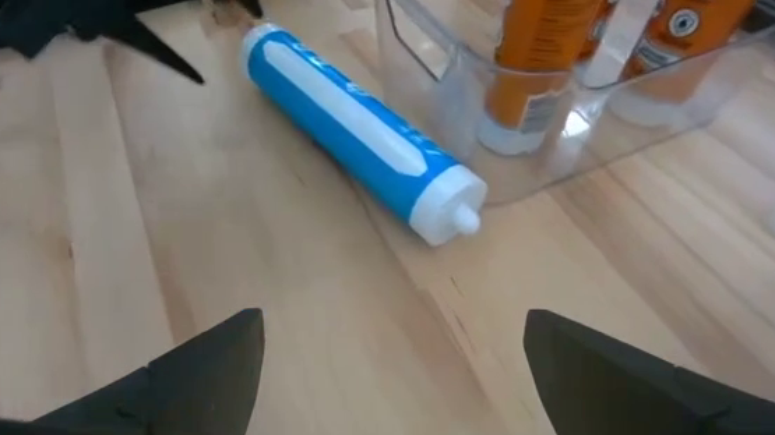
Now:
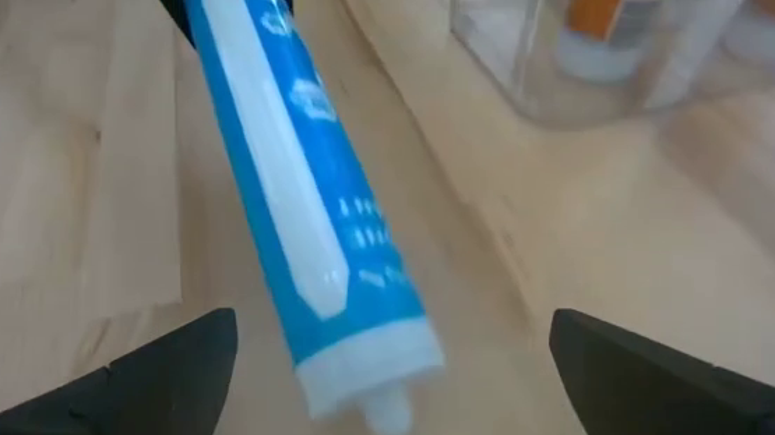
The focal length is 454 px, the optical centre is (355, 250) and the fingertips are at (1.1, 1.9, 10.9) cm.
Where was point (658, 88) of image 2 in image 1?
[564, 158]
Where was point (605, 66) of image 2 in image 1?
[521, 147]
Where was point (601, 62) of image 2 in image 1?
[518, 144]
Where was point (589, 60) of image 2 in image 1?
[509, 143]
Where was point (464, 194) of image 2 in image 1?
[417, 282]
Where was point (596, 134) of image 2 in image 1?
[520, 209]
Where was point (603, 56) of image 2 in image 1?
[519, 140]
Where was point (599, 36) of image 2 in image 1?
[514, 125]
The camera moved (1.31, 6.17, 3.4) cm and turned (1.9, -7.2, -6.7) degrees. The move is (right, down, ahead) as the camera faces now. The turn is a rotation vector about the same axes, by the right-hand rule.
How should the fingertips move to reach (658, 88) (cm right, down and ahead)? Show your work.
In image 1: (564, 158)
Lens distortion: small
Corrected for the turn = (564, 158) rotated by (-1.9, 7.2, 6.7) degrees = (646, 198)
Shift in y = 198 - 88 = 110 px
Pixels from centre = 198 - 250 = -52 px
Depth = (focal length * move down - pixels from centre * move ahead) / shift = (454 * 6.17 - (-52) * 3.4) / 110 = (2801.18 - (-176.8)) / 110 = 2977.98 / 110 = 27.1 cm
Right of the camera ≈ 18.3 cm
Down from the camera ≈ -9.8 cm
Offset = (right, down, depth) - fingertips = (18.3, -9.8, 27.1) - (1.1, 1.9, 10.9) = (17.2, -11.7, 16.2) cm
Would closing now pinch that exact spot? no
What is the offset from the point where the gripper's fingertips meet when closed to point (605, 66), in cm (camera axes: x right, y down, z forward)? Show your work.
In image 1: (521, 147)
Lens distortion: small
Corrected for the turn = (521, 147) rotated by (-1.9, 7.2, 6.7) degrees = (599, 182)
Shift in y = 182 - 66 = 116 px
Pixels from centre = 182 - 250 = -68 px
Depth = (focal length * move down - pixels from centre * move ahead) / shift = (454 * 6.17 - (-68) * 3.4) / 116 = (2801.18 - (-231.2)) / 116 = 3032.38 / 116 = 26.1 cm
Right of the camera ≈ 14.5 cm
Down from the camera ≈ -10.8 cm
Offset = (right, down, depth) - fingertips = (14.5, -10.8, 26.1) - (1.1, 1.9, 10.9) = (13.4, -12.7, 15.2) cm
Would closing now pinch that exact spot? no
